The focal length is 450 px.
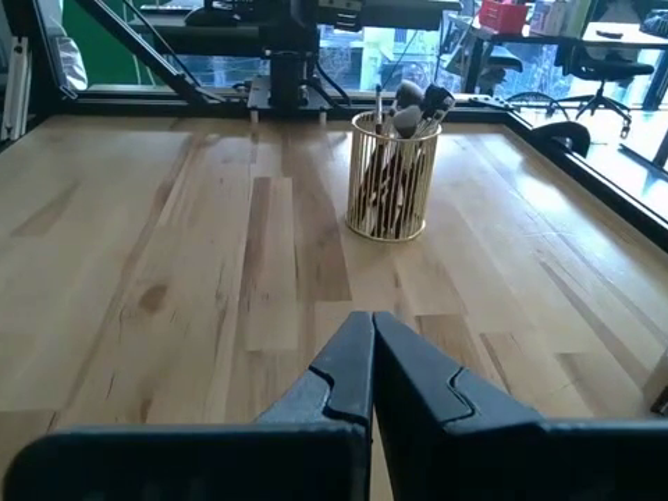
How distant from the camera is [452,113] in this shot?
74.4 cm

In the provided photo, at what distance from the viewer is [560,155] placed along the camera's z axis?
23.90 inches

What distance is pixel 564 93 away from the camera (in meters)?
3.513

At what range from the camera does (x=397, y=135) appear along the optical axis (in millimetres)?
395

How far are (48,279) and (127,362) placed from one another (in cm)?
12.4

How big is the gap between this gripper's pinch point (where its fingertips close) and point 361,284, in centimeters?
25.9

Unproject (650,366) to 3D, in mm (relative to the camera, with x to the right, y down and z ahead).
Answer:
(217, 80, 307)

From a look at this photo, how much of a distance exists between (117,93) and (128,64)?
118.2 cm

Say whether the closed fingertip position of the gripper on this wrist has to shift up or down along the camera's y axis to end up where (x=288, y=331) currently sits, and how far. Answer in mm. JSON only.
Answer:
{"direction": "down", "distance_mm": 38}

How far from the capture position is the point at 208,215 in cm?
45.0

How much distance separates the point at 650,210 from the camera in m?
0.474

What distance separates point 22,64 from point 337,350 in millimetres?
719

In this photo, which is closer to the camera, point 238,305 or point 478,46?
point 238,305

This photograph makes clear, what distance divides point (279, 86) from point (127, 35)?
220mm

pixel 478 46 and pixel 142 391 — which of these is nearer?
pixel 142 391

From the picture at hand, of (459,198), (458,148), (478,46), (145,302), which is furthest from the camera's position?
(478,46)

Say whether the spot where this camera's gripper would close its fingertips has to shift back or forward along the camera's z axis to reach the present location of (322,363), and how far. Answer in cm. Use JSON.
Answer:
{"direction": "back", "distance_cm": 3.3}

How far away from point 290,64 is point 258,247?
383 millimetres

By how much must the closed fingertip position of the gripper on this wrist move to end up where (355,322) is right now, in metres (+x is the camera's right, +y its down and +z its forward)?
(-0.006, -0.003, -0.011)

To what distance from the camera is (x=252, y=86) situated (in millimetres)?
754

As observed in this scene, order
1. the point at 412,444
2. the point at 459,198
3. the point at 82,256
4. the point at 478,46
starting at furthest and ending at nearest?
the point at 478,46, the point at 459,198, the point at 82,256, the point at 412,444

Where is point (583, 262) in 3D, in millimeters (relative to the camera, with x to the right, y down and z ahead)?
(230, 11, 415)

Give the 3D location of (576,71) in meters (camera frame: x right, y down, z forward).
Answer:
(1.701, -1.253, 3.150)

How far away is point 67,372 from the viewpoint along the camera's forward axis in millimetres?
275

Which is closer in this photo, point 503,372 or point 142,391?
point 142,391

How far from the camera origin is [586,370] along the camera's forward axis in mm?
300

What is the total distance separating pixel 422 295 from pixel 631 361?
15.0 cm
